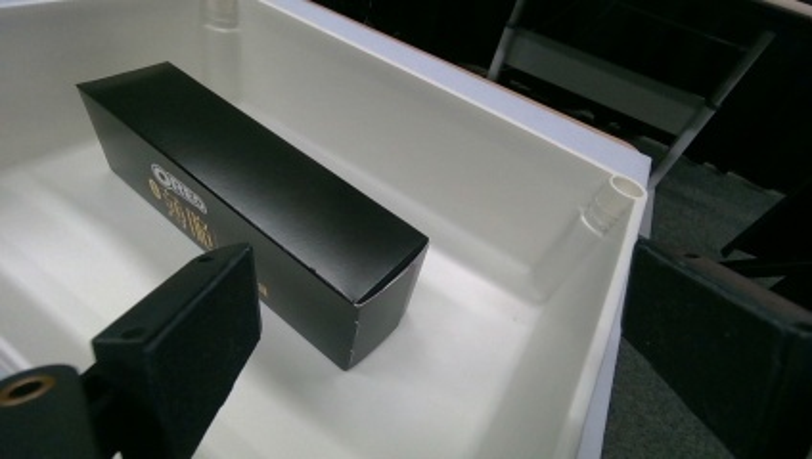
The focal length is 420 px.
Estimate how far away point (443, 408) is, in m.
0.185
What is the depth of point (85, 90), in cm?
20.2
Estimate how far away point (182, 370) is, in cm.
6.5
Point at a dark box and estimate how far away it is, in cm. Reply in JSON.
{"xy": [240, 190], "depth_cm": 17.5}
